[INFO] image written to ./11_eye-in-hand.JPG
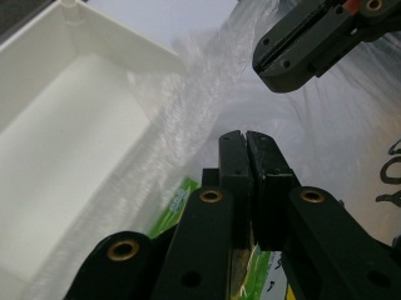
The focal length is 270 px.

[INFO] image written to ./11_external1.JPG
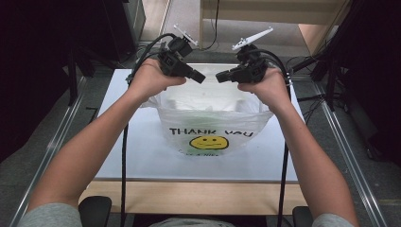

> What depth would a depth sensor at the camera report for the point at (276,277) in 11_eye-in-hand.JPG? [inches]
12.4
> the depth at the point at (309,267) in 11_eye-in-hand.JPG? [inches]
2.7
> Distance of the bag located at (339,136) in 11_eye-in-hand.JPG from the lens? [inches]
15.6
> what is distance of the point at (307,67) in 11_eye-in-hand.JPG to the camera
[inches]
4.5
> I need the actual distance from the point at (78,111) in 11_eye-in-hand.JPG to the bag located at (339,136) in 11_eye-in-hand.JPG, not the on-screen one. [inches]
14.6
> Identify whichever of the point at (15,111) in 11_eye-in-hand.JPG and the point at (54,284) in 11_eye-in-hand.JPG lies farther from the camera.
point at (15,111) in 11_eye-in-hand.JPG
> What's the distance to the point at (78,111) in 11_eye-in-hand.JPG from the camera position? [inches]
14.3
